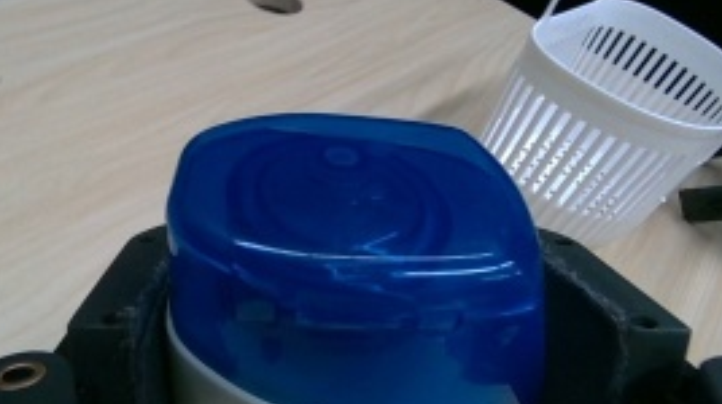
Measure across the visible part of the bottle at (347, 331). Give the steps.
True size ~ 5.0 cm
Edges: (168, 331), (542, 331)
Size in pixels = 542 - 168 = 374 px
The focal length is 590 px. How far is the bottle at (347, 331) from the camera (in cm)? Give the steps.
Distance from the camera = focal length * true size / size in pixels = 590 * 5.0 / 374 = 7.9 cm
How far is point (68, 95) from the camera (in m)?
0.340
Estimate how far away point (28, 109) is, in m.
0.323
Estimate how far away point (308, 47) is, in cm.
44.4
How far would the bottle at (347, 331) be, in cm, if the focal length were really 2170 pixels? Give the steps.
Distance from the camera = focal length * true size / size in pixels = 2170 * 5.0 / 374 = 29.0 cm
